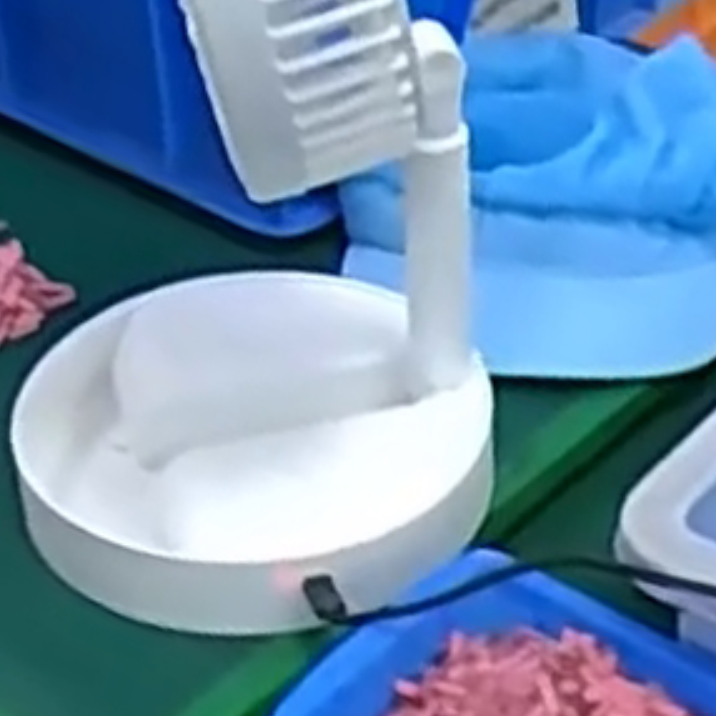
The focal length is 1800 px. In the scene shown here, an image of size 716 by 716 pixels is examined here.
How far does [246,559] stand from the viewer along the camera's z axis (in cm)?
55.4

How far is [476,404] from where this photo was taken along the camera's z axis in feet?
1.957

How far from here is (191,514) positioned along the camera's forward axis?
0.561 metres

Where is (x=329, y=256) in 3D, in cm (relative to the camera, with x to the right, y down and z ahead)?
(-1.1, -4.0, 71.7)

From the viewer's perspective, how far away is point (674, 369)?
2.132 feet

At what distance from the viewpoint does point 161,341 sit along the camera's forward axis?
648mm

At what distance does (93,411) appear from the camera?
0.630 m

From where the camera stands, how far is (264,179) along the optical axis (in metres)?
0.470

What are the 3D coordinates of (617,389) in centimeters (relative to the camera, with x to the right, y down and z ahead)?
(9.2, 1.1, 64.2)

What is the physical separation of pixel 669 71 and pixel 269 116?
0.269 metres

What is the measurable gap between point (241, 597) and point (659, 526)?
0.135 m

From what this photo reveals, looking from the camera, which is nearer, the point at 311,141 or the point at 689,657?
the point at 311,141

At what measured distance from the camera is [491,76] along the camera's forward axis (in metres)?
0.738

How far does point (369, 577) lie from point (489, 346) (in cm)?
10.0

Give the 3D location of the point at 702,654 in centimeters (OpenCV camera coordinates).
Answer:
(9.7, 8.4, 50.8)

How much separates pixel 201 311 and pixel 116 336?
34 millimetres

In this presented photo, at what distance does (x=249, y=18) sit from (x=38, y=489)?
0.212 meters

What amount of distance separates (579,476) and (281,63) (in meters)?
0.250

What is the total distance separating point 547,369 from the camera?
621 millimetres
